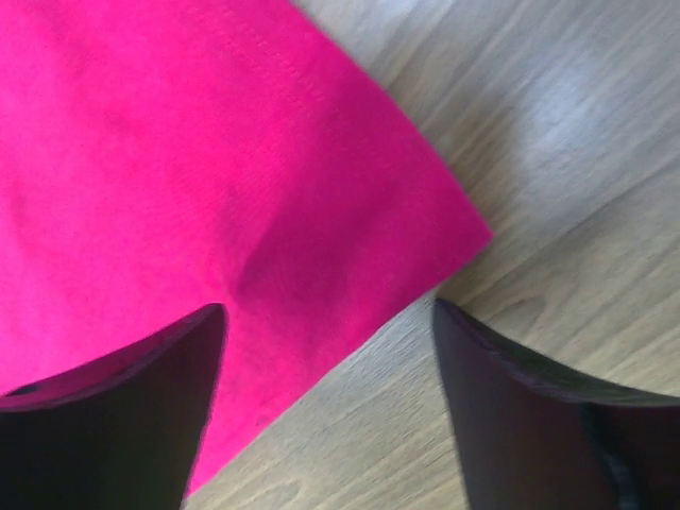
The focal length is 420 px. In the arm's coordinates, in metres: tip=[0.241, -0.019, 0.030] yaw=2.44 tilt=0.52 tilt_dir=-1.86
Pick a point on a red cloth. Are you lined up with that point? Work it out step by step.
Red cloth: pixel (199, 154)
Going straight down, the gripper lands at: (333, 300)
Offset right in the picture: about -0.045 m
Offset up in the picture: about 0.053 m
Picture right, in the arm's axes = (cos(yaw), sin(yaw)) = (cos(2.44), sin(2.44)) = (-0.764, 0.645)
Picture up, in the arm's axes = (-sin(yaw), cos(yaw)) = (-0.645, -0.764)
Move = offset right * picture right + offset up * picture up = -0.045 * (-0.764, 0.645) + 0.053 * (-0.645, -0.764) = (0.000, -0.070) m
Goal = tip + move = (0.241, -0.019) + (0.000, -0.070) = (0.241, -0.089) m
Length of the move = sqrt(0.000^2 + (-0.070)^2) = 0.070 m
Lined up (within 0.02 m)? 0.070 >= 0.02, so no
